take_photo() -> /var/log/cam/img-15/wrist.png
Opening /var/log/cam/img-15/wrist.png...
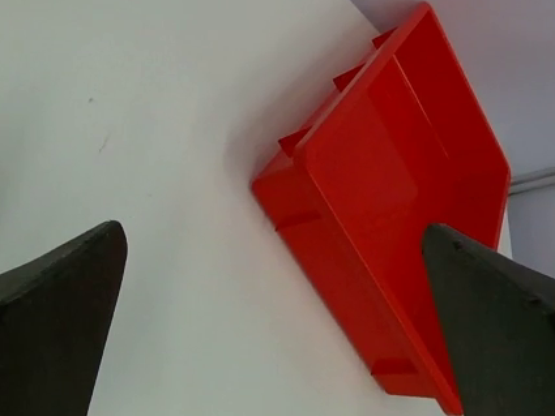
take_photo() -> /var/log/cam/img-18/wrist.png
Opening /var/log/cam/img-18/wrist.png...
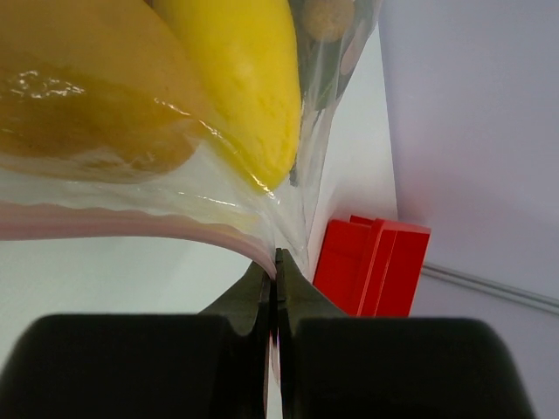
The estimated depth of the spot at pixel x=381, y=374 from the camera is 3.0cm.
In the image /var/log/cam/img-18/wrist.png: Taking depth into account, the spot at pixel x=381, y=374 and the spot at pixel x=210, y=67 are 14.9cm apart.
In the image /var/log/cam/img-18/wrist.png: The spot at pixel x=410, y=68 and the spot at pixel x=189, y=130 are 45.9cm apart.
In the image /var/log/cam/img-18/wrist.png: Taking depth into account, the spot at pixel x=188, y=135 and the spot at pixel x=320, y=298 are 10.9cm apart.
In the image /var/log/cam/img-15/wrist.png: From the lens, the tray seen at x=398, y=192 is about 63.3cm away.
